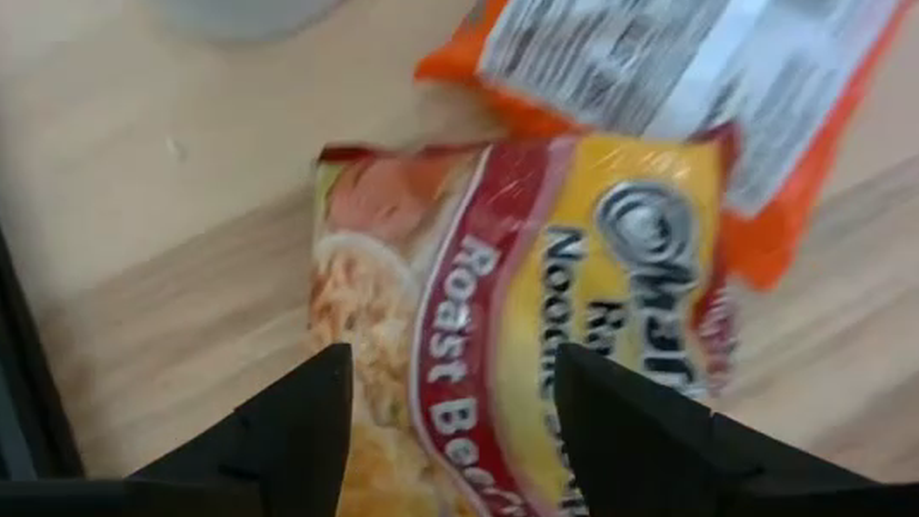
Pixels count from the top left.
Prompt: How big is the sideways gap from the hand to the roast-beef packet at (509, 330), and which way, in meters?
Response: right by 0.014 meters

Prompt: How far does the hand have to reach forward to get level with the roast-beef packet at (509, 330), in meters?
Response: approx. 0.019 meters

